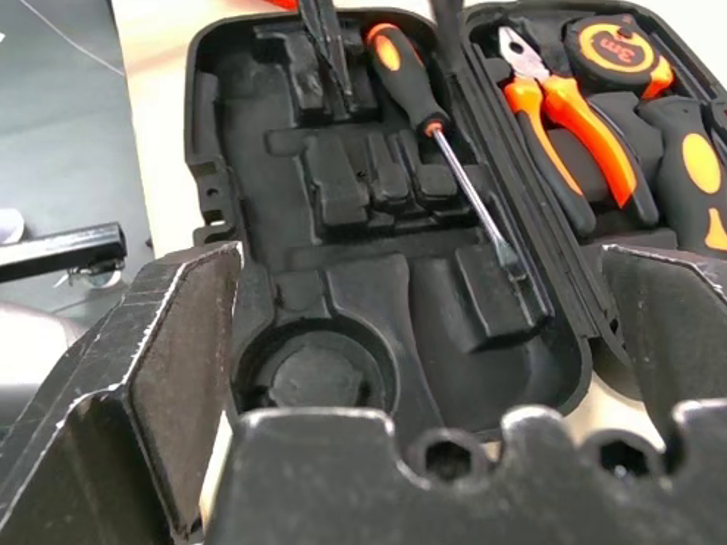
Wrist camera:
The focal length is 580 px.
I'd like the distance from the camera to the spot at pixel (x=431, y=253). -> About 26.2 cm.
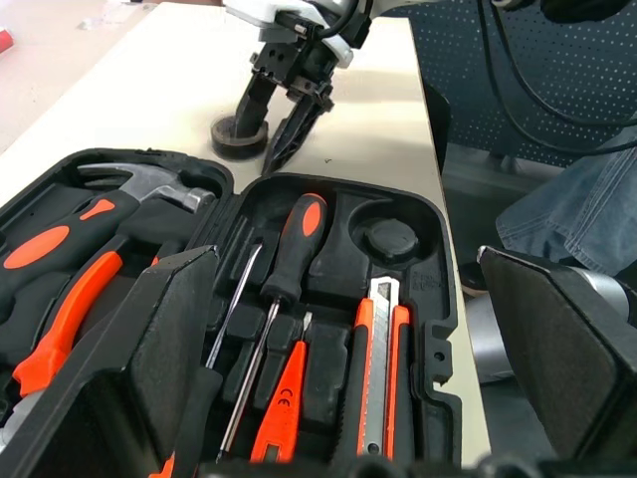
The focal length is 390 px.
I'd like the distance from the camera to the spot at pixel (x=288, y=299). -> About 22.3 cm.
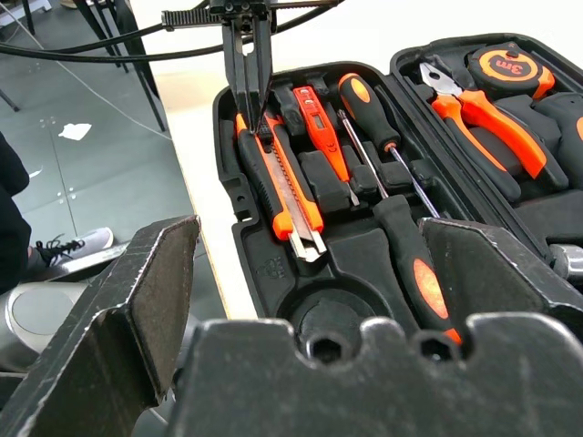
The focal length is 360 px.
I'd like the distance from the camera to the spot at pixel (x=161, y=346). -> About 6.8 cm.
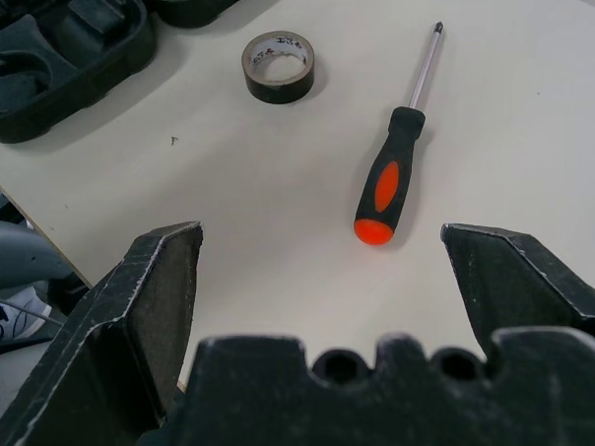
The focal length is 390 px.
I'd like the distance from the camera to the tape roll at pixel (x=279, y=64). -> About 28.3 cm.
